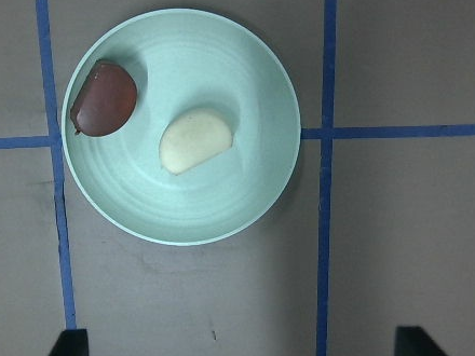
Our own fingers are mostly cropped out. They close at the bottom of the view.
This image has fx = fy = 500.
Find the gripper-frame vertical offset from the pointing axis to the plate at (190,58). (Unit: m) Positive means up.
+0.115
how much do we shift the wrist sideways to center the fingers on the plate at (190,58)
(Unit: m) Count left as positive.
+0.020
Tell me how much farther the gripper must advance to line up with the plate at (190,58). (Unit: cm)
27.7
